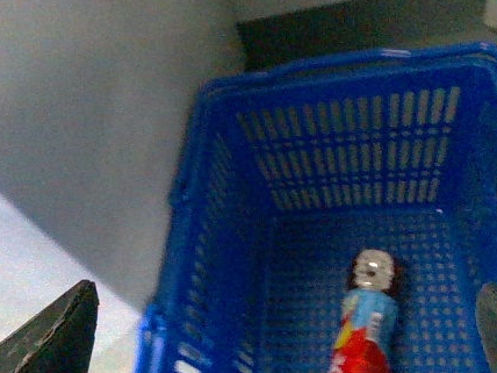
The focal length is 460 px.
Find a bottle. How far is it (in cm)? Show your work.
Position in the image: (359, 363)
Endpoints: (334, 347), (388, 353)
Size in the image = sqrt((388 - 334)^2 + (353 - 347)^2) = 54 px
Actual size ≈ 6.1 cm
Depth = focal length * actual size / size in the image = 460 * 6.1 / 54 = 52.0 cm
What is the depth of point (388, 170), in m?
0.604
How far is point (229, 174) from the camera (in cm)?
55.9
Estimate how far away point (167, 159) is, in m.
0.481
